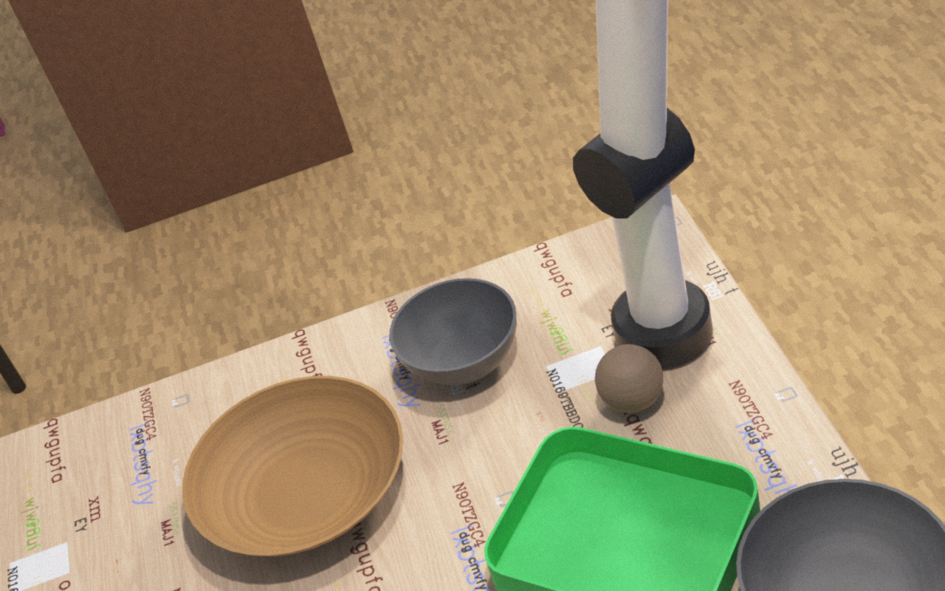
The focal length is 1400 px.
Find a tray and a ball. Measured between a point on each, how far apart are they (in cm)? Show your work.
Tray: pixel (621, 518), depth ≈ 109.4 cm
Ball: pixel (629, 378), depth ≈ 113.6 cm
Gap in the image plane ≈ 10.8 cm
Depth gap = 113.6 - 109.4 = 4.2 cm
Distance = sqrt(gap in the image plane^2 + depth gap^2) = sqrt(10.8^2 + 4.2^2) = 11.6 cm
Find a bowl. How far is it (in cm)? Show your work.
Position in the image: (292, 466)
Edge pixels: (189, 518), (396, 414)
Apparent size = sqrt((396 - 189)^2 + (518 - 414)^2) = 232 px
Actual size ≈ 19.0 cm
Distance = focal length * actual size / apparent size = 1400 * 19.0 / 232 = 114.7 cm
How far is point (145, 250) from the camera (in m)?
2.847
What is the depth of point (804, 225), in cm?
248.2
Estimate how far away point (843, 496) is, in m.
1.038
